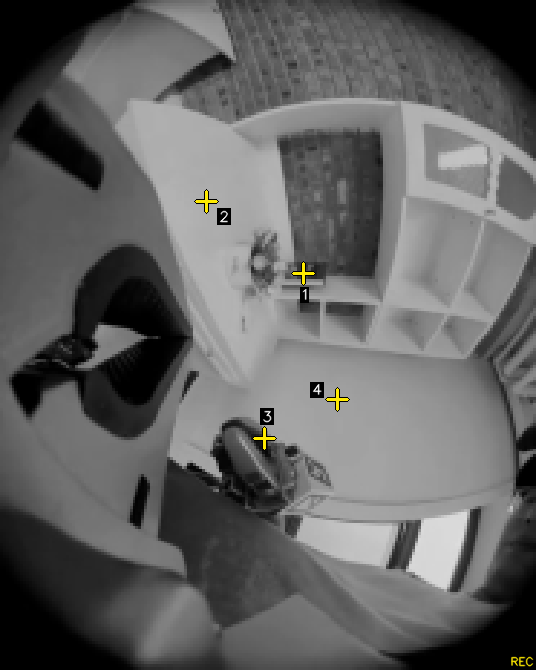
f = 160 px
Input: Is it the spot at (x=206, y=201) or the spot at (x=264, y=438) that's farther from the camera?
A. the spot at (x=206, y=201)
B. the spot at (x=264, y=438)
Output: A
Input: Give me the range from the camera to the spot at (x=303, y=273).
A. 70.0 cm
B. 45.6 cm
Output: A
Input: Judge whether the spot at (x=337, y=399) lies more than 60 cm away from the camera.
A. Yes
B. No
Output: A
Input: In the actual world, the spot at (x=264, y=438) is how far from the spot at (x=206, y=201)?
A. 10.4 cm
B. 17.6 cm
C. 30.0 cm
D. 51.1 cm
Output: D
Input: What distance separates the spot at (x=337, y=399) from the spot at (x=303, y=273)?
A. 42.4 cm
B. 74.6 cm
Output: B
